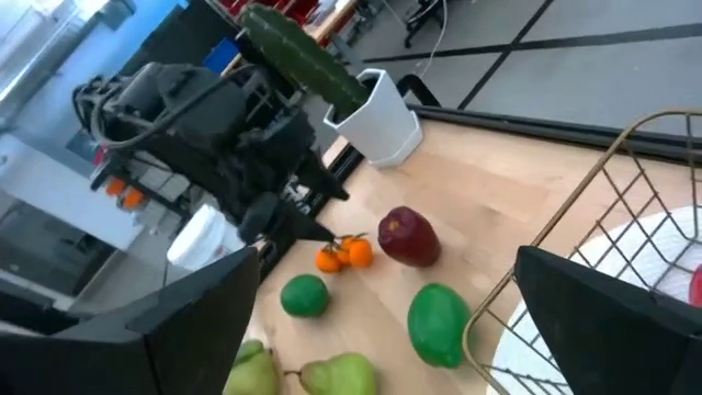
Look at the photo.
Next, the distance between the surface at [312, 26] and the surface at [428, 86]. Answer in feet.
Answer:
3.2 ft
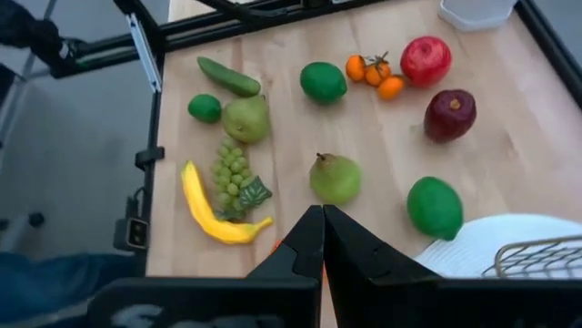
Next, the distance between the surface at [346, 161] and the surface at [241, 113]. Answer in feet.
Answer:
0.6 ft
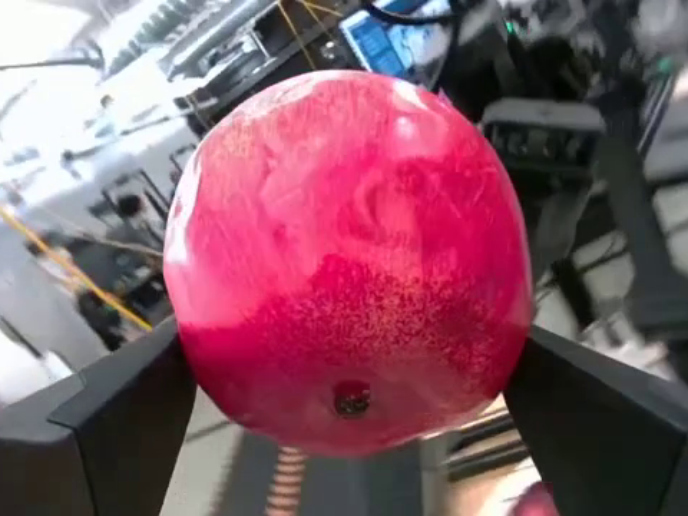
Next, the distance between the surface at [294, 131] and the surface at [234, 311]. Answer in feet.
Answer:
0.1 ft
